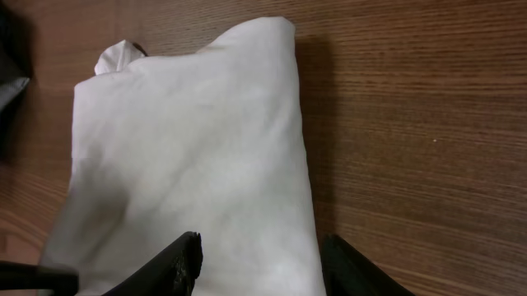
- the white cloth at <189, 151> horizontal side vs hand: left
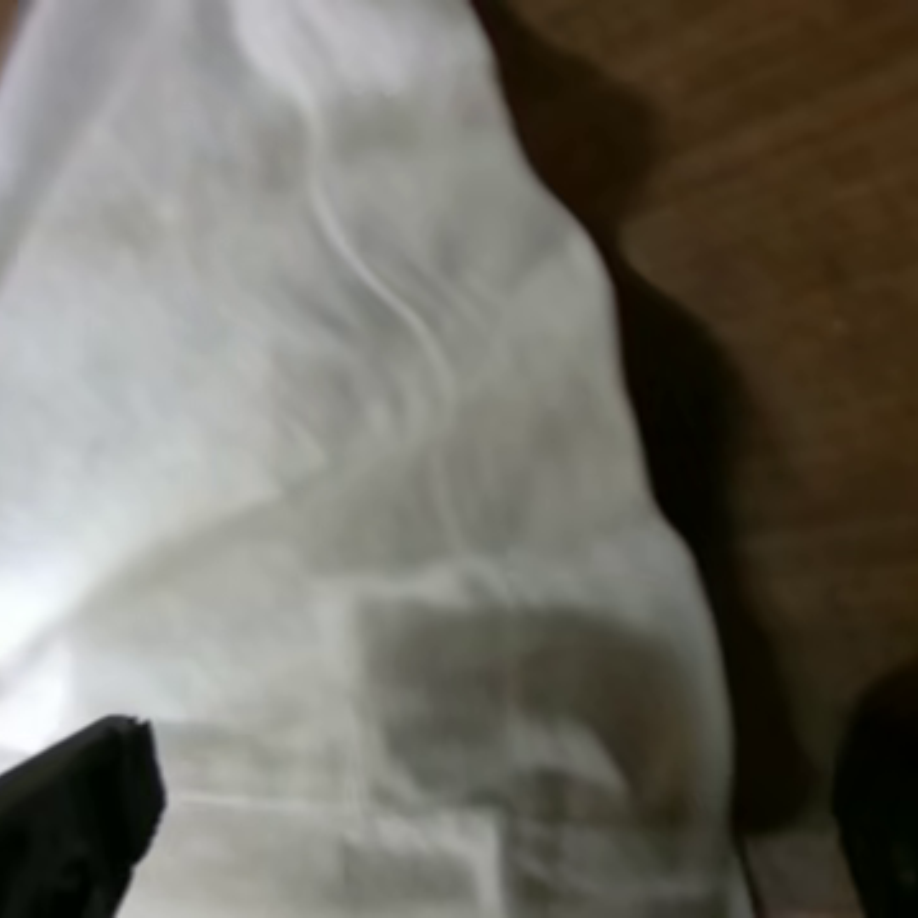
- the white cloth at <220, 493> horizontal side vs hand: left
